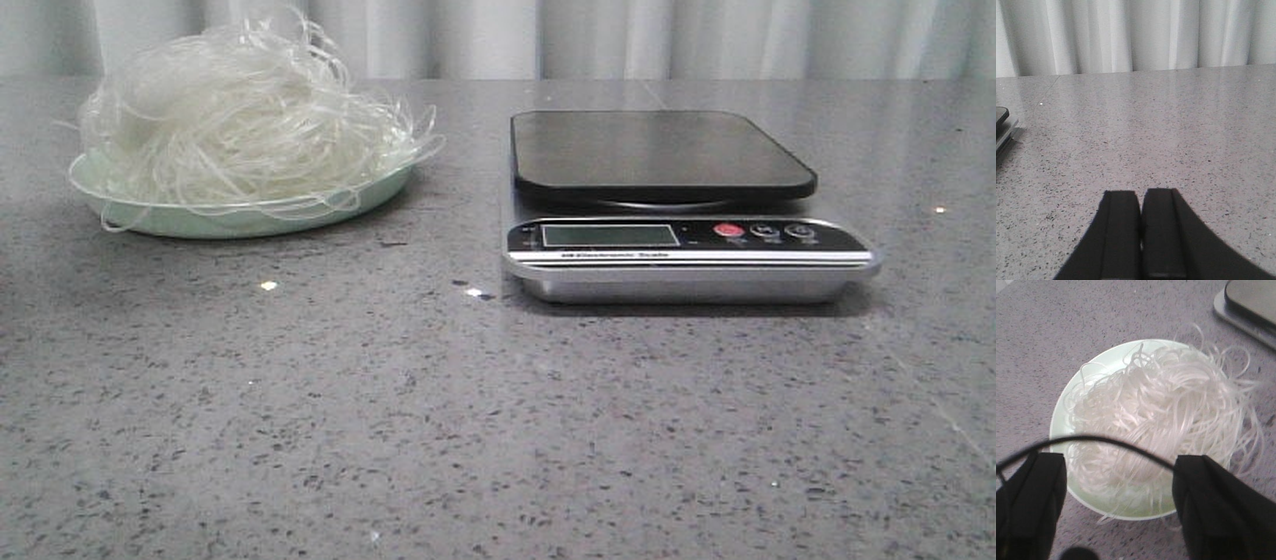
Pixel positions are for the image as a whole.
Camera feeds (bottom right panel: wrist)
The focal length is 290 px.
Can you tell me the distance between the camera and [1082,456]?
0.819 ft

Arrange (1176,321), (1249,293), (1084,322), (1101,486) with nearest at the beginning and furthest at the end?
(1101,486)
(1249,293)
(1176,321)
(1084,322)

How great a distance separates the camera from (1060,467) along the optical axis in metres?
0.097

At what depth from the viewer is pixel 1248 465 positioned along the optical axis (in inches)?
10.18

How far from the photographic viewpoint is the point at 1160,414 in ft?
0.737

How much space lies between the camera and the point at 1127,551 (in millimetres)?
254

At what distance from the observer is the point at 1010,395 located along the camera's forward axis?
360 mm

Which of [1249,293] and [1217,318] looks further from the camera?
[1217,318]

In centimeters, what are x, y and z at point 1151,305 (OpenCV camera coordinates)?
(2.1, -14.8, 36.6)

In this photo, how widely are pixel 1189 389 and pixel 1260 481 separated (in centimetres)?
10.2

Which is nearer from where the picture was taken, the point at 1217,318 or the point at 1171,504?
the point at 1171,504

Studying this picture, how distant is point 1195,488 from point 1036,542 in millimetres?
48

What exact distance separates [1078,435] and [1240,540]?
0.195 meters

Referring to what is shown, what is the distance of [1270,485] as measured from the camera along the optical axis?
0.248 meters

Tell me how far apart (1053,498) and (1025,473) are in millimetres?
14

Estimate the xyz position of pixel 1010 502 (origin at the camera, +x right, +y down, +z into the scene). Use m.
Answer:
(-0.034, 0.023, 0.078)

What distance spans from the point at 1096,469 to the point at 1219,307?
0.723 ft

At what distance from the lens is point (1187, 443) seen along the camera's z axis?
0.224 metres

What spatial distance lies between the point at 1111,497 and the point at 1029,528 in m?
0.192

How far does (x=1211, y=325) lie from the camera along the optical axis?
32.8 cm

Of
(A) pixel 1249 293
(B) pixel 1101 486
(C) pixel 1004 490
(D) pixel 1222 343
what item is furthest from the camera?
(D) pixel 1222 343

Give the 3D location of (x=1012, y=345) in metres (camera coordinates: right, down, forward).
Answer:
(-0.177, -0.108, 0.400)
